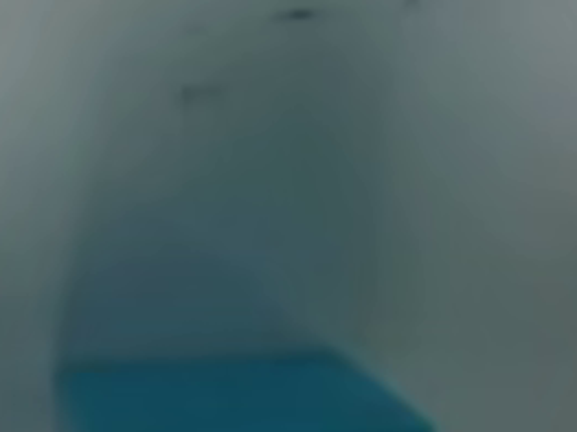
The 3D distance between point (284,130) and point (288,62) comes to 0.4in.
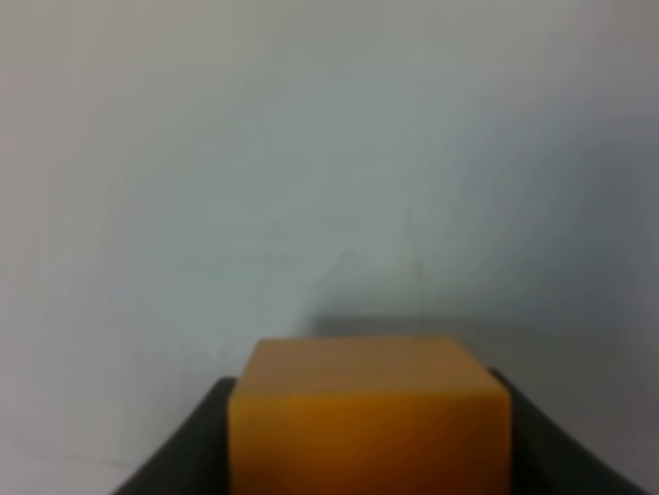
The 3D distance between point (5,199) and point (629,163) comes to 6.3in.
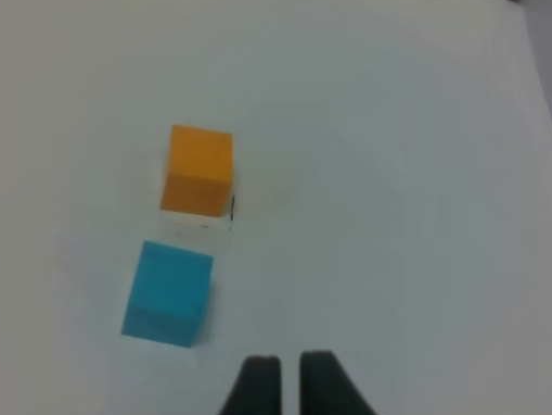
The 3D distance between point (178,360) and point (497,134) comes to 14.4in.
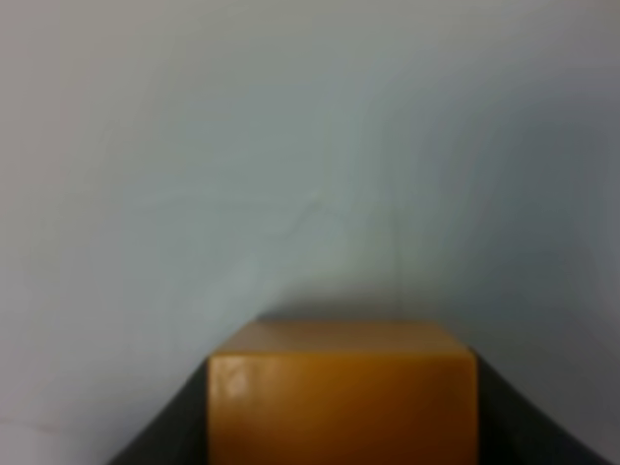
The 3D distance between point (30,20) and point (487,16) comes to 4.2in.
